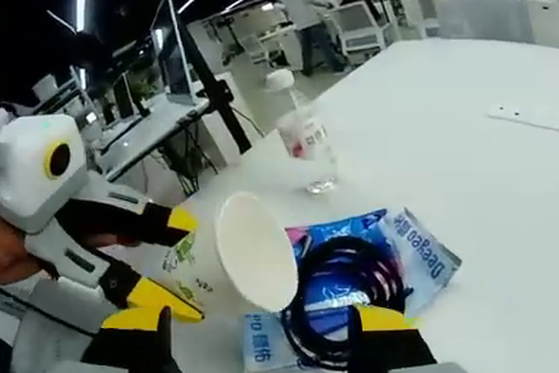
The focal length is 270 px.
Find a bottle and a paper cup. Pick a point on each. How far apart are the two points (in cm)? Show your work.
Bottle: at (303, 133), depth ≈ 32.7 cm
Paper cup: at (234, 265), depth ≈ 13.3 cm
Difference across the image ≈ 12.8 cm
Depth difference = 32.7 - 13.3 = 19.4 cm
Straight-line distance = √(difference across the image² + depth difference²) = √(12.8² + 19.4²) = 23.2 cm
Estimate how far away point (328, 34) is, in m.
3.103
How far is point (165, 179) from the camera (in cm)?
118.0
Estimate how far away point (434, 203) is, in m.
0.267
